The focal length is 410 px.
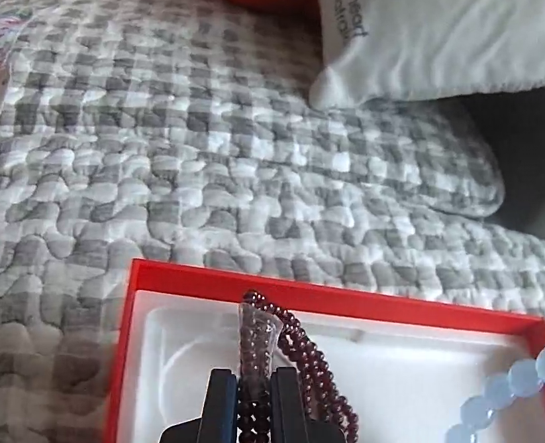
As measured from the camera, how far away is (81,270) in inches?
8.21

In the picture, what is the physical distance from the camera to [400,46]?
0.36m

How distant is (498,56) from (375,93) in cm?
10.8

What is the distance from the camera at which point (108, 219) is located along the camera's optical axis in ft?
0.77

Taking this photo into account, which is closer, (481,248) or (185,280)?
(185,280)

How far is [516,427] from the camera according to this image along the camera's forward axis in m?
0.17

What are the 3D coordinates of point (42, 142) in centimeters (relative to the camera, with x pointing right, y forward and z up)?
(-13.6, 26.7, 4.8)

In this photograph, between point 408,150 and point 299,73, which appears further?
point 299,73

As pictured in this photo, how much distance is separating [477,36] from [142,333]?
328 millimetres

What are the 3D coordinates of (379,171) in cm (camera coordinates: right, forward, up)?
(8.2, 36.7, 3.9)

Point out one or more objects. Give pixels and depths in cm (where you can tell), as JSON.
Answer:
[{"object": "red box", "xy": [418, 311], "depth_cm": 18.1}, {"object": "pale blue bead bracelet", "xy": [544, 427]}, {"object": "garnet bead bracelet", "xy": [312, 367]}, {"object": "grey checked quilt", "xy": [193, 175], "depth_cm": 27.8}]

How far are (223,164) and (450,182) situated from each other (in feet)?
0.65

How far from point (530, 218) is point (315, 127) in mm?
206

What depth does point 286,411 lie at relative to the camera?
98 mm

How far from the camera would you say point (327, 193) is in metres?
0.30

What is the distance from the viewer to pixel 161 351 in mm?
152

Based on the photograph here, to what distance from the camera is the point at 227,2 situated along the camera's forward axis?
0.53 metres

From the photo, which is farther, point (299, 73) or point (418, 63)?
point (299, 73)
